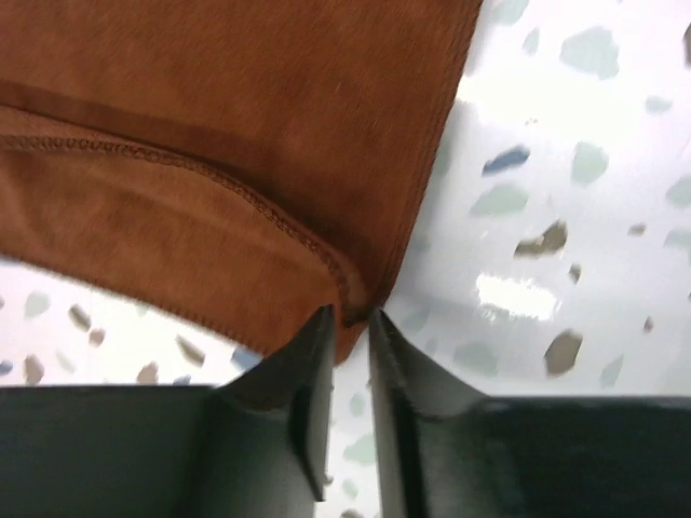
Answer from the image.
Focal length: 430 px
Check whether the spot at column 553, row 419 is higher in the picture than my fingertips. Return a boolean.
false

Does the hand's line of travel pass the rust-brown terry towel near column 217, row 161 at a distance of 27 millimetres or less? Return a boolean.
false

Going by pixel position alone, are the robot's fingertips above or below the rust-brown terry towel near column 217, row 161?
below

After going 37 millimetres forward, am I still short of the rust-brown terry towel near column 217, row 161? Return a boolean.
true

